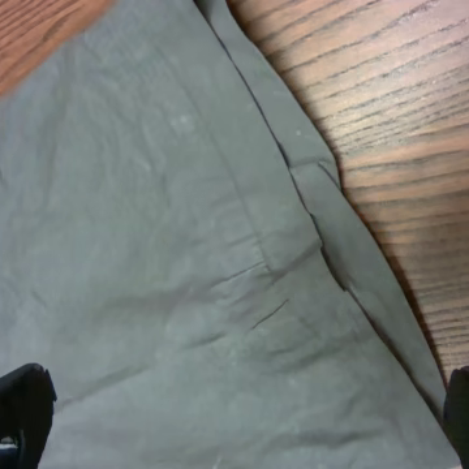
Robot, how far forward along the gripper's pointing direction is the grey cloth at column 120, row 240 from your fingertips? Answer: 17.0 centimetres
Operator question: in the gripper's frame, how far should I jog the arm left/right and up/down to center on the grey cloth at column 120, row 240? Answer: 8.3 centimetres left; 4.5 centimetres down
